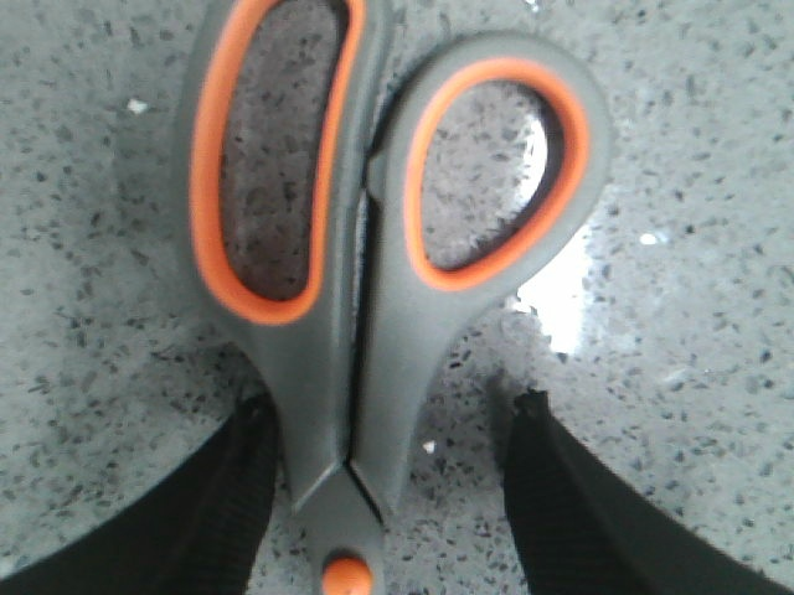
Operator: What vertical jog, in the tool frame, puts the fingertips in line with the scissors at x=349, y=378? Measure in centimetres.
Robot: 0.9 centimetres up.
Operator: depth of the scissors at x=349, y=378
a. 12.2 centimetres b. 6.4 centimetres c. 23.2 centimetres
Robot: a.
Operator: How far laterally do the gripper fingers have to travel to be aligned with the scissors at x=349, y=378? Measure in centimetres.
Robot: 0.9 centimetres to the left.
